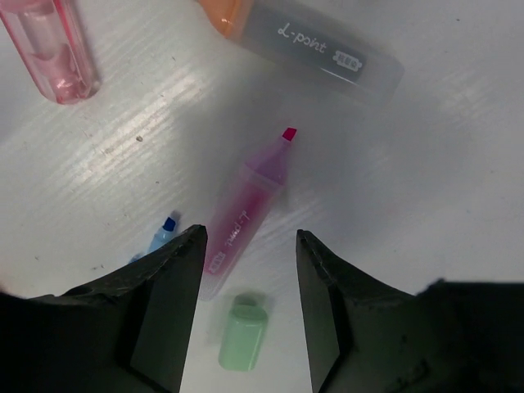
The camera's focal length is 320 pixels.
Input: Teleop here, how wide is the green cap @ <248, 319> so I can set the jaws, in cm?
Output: I'd put it at 2.2 cm.
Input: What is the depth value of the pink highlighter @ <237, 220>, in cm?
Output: I'd say 15.8 cm.
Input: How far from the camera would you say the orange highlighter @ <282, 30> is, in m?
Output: About 0.131 m.
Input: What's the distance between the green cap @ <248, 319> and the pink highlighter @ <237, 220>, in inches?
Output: roughly 2.4 in
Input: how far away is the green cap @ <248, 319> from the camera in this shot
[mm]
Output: Depth: 179 mm.
